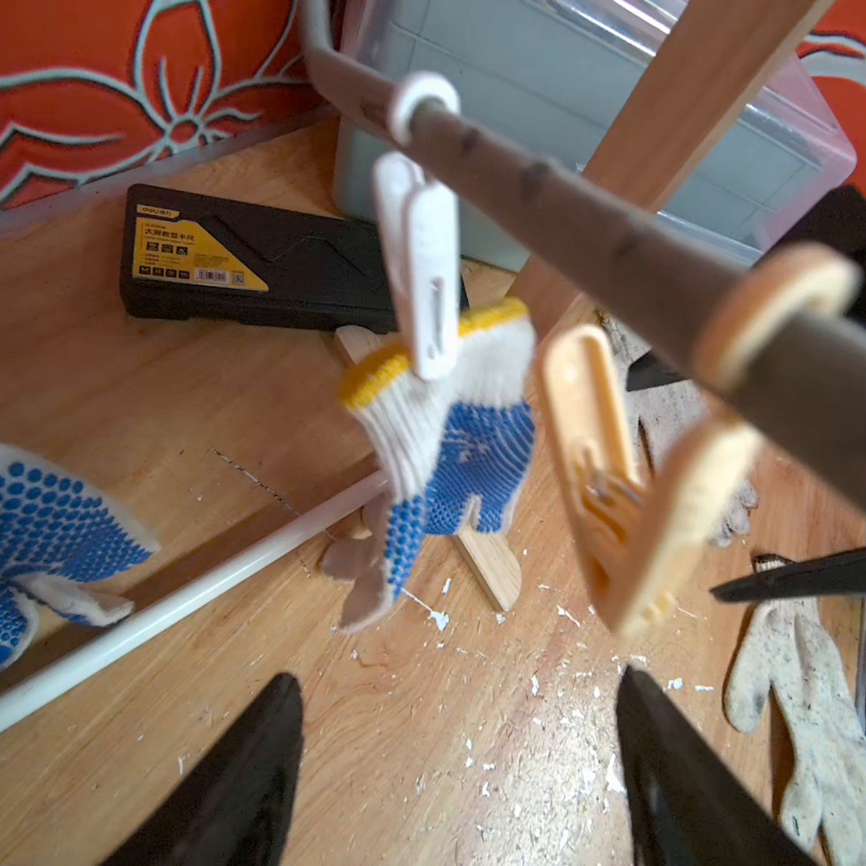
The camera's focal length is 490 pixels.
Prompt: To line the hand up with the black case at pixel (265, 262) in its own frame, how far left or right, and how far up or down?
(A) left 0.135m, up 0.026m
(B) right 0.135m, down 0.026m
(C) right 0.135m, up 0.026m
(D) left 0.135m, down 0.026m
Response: A

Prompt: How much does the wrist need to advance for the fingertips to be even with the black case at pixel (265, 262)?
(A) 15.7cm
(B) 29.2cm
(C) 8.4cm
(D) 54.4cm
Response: B

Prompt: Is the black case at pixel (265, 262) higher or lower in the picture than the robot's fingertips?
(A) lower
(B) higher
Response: B

